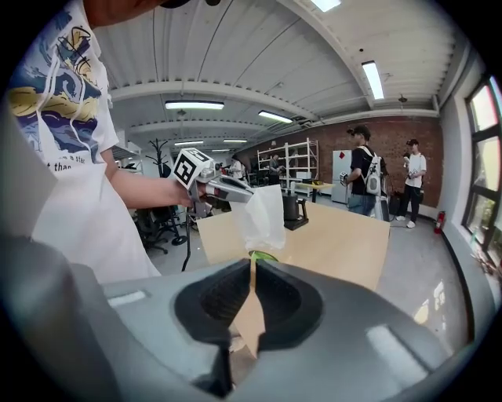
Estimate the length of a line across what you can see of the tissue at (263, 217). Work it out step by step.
Real size ~ 11.0 cm
Edges: (235, 220), (283, 216)
Apparent size = sqrt((283 - 235)**2 + (220 - 216)**2) = 48 px
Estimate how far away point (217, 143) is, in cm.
490.2
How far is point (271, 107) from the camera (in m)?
2.829
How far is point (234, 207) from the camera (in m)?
0.267
